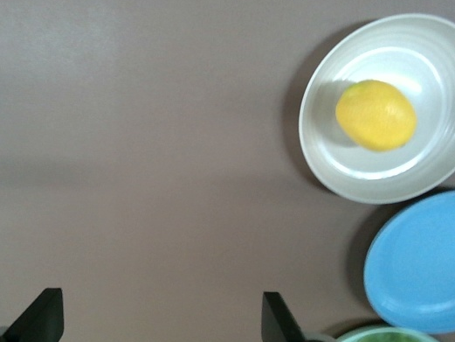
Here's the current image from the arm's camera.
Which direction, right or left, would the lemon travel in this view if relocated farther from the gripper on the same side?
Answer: right
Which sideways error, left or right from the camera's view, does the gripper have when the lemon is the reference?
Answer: left
